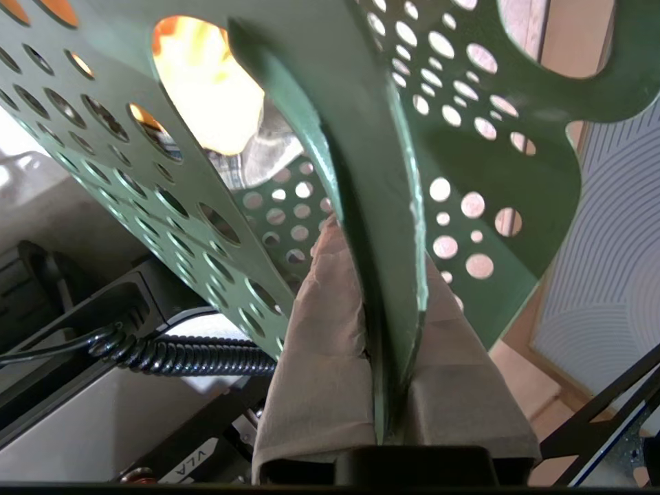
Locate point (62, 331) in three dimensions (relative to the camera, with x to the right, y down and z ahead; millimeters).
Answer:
(-183, 57, 298)

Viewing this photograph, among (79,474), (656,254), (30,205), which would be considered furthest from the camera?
(656,254)

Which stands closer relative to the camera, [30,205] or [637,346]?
[30,205]

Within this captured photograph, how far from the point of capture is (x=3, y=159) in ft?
1.432

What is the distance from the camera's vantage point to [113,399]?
11.38 inches

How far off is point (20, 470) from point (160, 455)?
0.103 metres

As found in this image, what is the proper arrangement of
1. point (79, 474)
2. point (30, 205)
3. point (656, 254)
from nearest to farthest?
point (79, 474), point (30, 205), point (656, 254)

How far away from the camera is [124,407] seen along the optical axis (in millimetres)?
299

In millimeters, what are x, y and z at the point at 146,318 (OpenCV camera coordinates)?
(-122, 48, 294)

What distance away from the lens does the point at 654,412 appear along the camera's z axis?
35.5cm

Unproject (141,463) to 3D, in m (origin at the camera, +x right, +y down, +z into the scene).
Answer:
(-0.149, 0.170, 0.343)

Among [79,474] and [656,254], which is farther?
[656,254]

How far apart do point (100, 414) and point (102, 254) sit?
0.246 meters

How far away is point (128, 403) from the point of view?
29.8cm

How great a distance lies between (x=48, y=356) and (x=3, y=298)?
0.124 metres

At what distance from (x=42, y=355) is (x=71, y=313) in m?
0.046

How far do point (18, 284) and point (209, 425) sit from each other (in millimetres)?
198

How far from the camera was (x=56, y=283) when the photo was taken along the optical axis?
387mm

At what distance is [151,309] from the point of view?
0.978 ft

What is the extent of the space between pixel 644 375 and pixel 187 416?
0.382 metres

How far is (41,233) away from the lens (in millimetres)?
457

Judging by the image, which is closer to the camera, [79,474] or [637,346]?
[79,474]

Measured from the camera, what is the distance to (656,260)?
72.9 centimetres
